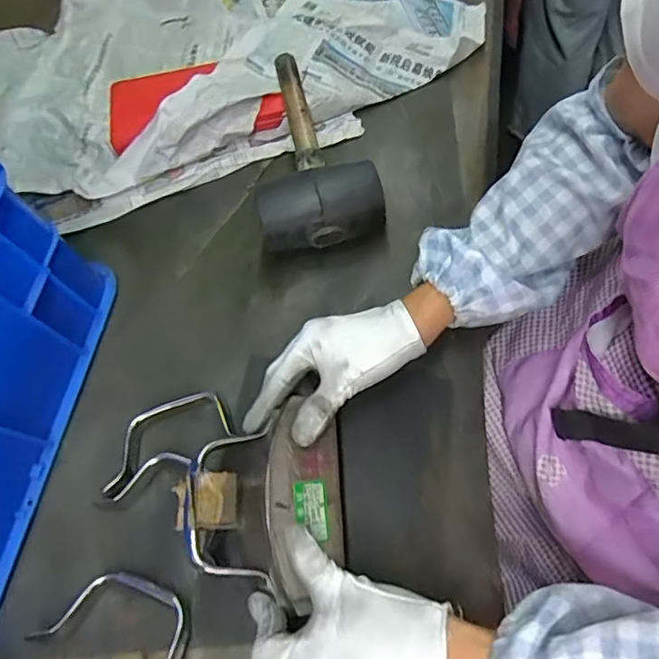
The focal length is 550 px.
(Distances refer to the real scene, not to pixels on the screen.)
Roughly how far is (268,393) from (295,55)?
38.9 cm

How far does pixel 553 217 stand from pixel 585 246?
1.63 inches

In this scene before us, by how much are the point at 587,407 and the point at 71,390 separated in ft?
1.40

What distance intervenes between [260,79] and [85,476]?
43.0 centimetres

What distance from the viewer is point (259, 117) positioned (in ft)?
1.93

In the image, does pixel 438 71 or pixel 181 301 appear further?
pixel 438 71

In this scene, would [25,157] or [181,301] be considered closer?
[181,301]

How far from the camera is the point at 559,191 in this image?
1.323ft

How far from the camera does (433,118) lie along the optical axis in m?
0.59

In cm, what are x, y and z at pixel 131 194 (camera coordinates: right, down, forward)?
(-20.7, -14.5, 58.4)

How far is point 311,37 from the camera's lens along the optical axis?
1.963 feet

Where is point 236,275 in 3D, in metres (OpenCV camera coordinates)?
(-0.090, -0.056, 0.548)

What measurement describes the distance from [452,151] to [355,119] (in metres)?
0.11

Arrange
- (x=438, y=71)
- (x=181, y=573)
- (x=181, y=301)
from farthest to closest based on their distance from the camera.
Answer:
(x=438, y=71)
(x=181, y=301)
(x=181, y=573)

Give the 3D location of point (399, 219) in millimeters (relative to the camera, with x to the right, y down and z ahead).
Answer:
(71, -112, 544)

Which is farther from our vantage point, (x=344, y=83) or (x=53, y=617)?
(x=344, y=83)

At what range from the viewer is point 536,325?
50.2 cm

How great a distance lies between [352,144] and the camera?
583 millimetres

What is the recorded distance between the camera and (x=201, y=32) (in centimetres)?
65.9

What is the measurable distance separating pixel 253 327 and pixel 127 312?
120 millimetres

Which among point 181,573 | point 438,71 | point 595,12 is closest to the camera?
point 181,573

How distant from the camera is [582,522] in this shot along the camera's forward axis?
426 mm

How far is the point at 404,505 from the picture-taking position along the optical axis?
0.45 m
